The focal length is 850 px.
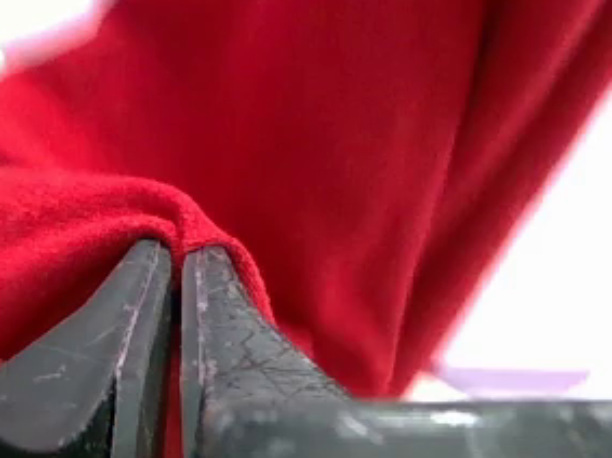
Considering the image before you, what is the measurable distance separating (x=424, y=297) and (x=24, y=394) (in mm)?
156

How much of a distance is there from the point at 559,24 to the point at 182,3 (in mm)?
88

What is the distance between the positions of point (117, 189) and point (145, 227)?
1.5cm

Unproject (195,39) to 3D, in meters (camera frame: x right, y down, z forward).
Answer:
(-0.027, -0.046, 0.200)

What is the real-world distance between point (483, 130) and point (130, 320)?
129 millimetres

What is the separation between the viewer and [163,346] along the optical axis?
0.114 metres

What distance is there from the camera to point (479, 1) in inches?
7.74

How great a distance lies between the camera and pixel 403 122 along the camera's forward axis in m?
0.197

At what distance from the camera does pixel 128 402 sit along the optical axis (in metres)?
0.081

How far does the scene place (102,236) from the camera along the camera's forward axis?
0.147 metres

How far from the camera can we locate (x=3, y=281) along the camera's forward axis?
0.148 metres

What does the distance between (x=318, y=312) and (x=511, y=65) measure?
0.073 m

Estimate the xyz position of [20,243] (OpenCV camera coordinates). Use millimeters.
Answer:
(-53, 3, 153)

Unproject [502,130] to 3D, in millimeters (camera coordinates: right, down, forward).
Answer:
(47, -24, 208)

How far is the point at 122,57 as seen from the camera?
19.8 centimetres

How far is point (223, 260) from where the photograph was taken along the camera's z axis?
12.9 cm

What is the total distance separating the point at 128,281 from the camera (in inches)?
4.57

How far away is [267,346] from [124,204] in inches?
2.78
